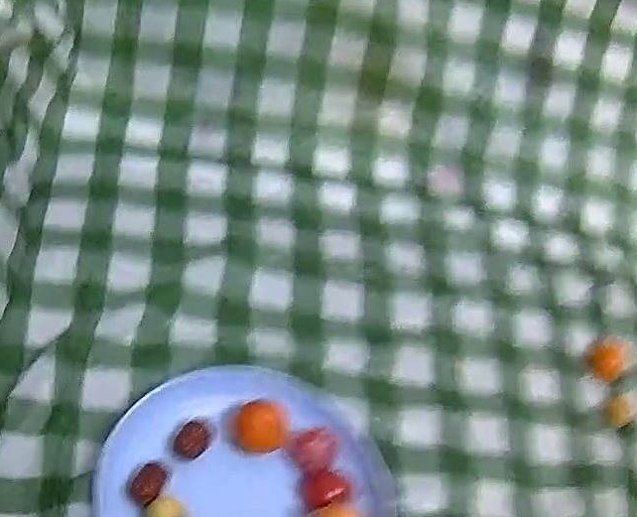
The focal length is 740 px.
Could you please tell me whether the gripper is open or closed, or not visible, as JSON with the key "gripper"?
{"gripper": "not visible"}
I'd like the distance from the camera to the small yellow fruit located at (618,408).
The z-distance from the camera to the small yellow fruit located at (618,408) is 62.0cm.
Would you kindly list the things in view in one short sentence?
There is a light blue plate, several small round fruit-like items, and a checkered cloth.
What's the z-distance of the spot at (119,103) from the camera?
The spot at (119,103) sits 68.6cm from the camera.
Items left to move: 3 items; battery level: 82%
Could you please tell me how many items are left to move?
There are 3 items left to move.
Any idea how far the cloth located at (420,98) is from the spot at (187,116)?
The distance from the cloth located at (420,98) to the spot at (187,116) is 23.3cm.
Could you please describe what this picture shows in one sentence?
A blurry view from above shows a pale blue plate of small red, brown, orange and yellow round items on a green and white checkered cloth, with two more round items near the right edge.
